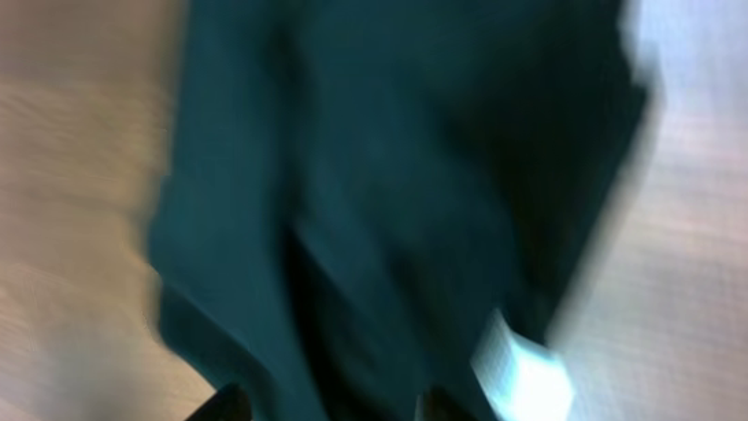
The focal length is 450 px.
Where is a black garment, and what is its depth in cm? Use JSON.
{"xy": [404, 129], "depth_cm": 19.4}
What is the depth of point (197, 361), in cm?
28.8
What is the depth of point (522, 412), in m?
0.208
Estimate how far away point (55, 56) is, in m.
0.283
